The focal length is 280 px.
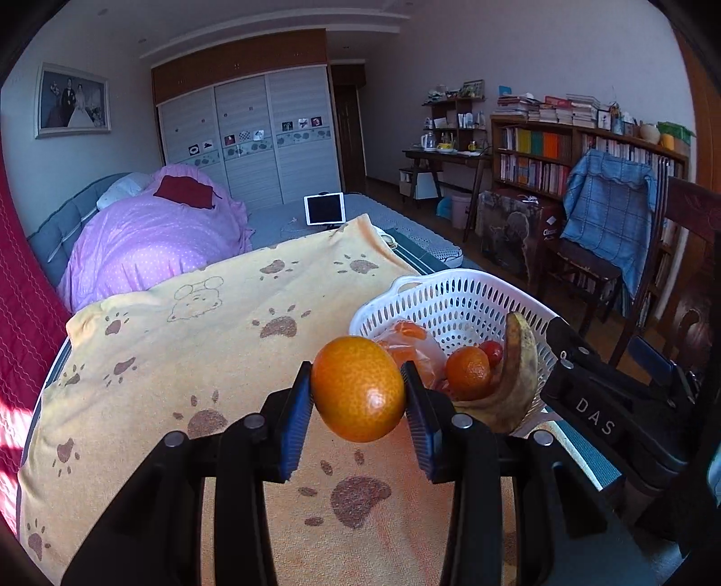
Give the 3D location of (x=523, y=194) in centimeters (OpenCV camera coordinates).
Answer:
(118.6, -73.3, 163.3)

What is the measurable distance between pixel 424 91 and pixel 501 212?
2.239 m

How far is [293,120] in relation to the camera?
3059 mm

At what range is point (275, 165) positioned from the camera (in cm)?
329.8

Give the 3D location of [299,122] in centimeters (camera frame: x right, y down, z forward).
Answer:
(-77.7, -231.4, 310.0)

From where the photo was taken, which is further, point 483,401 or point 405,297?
point 405,297

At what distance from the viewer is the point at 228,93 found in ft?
8.457

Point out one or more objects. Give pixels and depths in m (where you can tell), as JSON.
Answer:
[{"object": "pink quilt", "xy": [148, 239], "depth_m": 0.837}, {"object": "spotted banana", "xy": [514, 379], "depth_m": 0.167}, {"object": "red tomato", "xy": [491, 352]}, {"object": "tablet", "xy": [325, 208], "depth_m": 1.470}, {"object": "yellow paw-print towel", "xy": [203, 343], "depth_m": 0.308}, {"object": "white basket", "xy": [455, 289], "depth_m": 0.280}]

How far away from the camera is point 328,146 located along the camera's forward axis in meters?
3.372

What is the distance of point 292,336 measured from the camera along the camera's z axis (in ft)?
1.020

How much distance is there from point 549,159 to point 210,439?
2192mm

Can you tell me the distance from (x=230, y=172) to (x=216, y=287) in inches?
137.66

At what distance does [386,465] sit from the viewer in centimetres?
18.6

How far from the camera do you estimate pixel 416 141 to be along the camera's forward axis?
327.2 cm

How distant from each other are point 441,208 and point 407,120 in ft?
5.196

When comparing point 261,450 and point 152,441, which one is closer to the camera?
point 261,450

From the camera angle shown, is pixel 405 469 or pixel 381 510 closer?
pixel 381 510

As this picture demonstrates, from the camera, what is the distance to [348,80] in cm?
408.5
